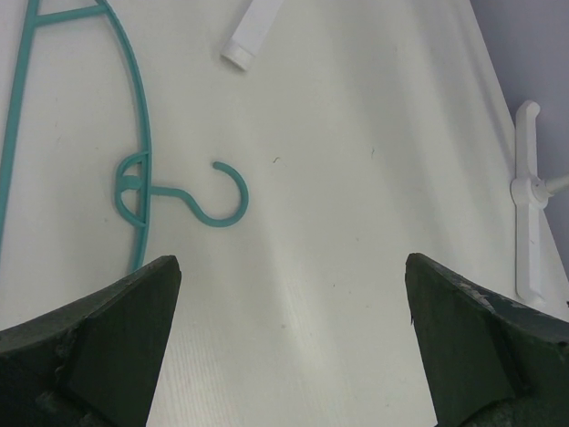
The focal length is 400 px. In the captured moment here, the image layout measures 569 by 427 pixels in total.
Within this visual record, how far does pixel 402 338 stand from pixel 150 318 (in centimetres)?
35.8

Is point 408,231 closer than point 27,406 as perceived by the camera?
No

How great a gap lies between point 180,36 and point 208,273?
0.223m

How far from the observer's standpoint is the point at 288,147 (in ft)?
1.325

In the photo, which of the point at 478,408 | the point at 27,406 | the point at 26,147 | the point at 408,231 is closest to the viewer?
the point at 27,406

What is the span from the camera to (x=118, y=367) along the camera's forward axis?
0.098 metres

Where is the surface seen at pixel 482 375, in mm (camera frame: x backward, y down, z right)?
(-86, 36, 45)

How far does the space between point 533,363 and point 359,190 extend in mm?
379

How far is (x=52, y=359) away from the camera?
0.072 m

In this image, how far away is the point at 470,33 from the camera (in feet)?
2.205

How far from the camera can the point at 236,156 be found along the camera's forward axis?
0.371 meters

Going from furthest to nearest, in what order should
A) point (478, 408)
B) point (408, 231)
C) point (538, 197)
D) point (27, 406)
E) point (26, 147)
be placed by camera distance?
point (538, 197)
point (408, 231)
point (26, 147)
point (478, 408)
point (27, 406)

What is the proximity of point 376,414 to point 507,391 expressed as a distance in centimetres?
34.5

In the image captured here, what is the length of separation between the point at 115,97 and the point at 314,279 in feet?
0.778

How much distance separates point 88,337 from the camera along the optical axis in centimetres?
8.4

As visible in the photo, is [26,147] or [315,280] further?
[315,280]

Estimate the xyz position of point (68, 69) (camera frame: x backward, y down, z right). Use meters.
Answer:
(-0.313, -0.113, -0.170)

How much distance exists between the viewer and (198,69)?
37.3cm

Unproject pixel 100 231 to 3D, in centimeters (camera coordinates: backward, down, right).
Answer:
(-29.5, 1.3, -13.6)

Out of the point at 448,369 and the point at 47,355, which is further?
the point at 448,369

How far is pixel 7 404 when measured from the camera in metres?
0.061

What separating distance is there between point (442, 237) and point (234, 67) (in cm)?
32.3

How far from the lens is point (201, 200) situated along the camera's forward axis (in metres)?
0.341
